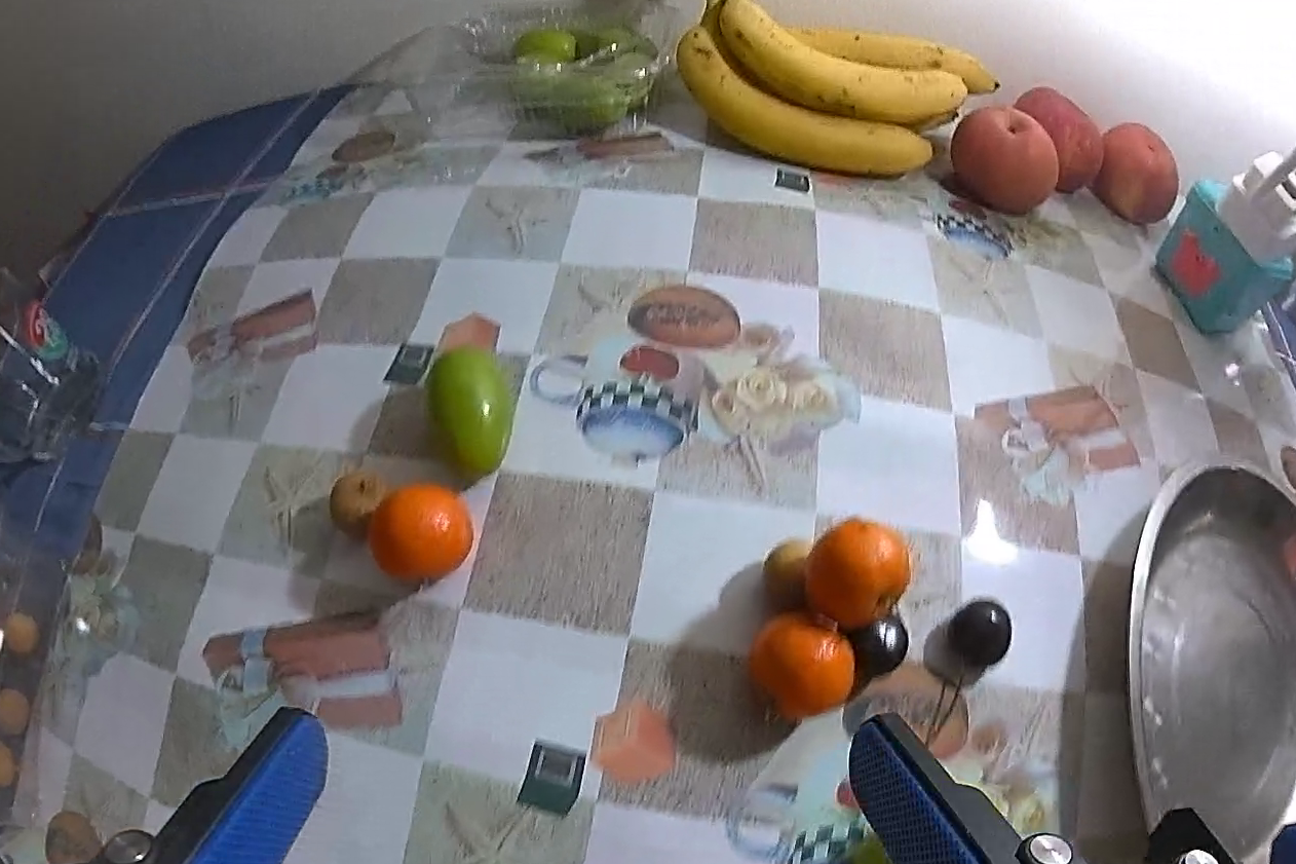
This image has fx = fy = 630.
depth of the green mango 24.0 centimeters
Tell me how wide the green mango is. 3.5 centimeters
